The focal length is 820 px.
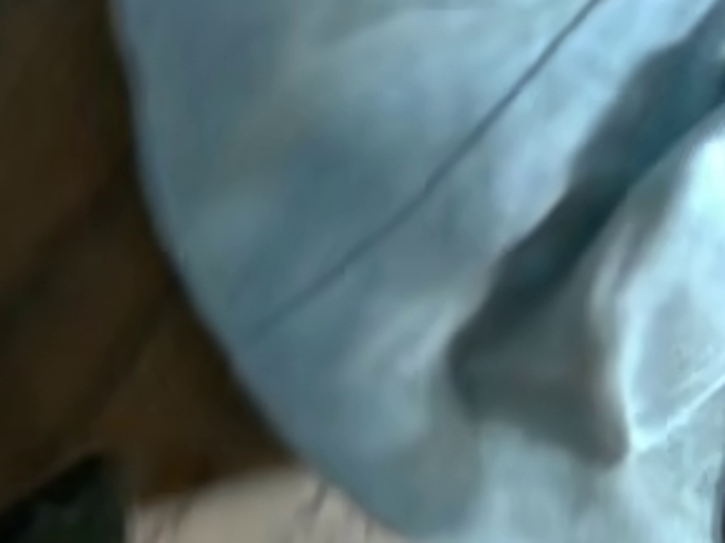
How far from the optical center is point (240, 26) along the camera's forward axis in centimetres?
10.0

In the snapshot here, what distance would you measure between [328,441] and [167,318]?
0.091 feet

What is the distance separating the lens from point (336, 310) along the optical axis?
109 mm

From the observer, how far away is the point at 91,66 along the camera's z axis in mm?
97

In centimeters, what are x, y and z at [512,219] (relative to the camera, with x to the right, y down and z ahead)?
(2.1, -0.7, 11.0)

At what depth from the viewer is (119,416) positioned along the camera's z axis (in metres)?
0.107

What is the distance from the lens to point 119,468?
10.8 centimetres

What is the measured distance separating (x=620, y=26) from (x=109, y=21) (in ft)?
0.221

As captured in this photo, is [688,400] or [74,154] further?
[688,400]

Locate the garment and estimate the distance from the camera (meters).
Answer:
[630, 147], 0.114 meters

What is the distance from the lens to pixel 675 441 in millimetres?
127

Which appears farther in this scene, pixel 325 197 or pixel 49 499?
pixel 325 197

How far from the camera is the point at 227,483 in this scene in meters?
0.112

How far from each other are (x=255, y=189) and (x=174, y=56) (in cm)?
1.9

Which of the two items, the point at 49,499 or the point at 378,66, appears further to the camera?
the point at 378,66

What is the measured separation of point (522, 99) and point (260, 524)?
0.068m

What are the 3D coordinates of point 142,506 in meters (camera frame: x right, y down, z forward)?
(-0.028, 0.030, 0.110)

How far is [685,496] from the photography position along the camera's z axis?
0.129m
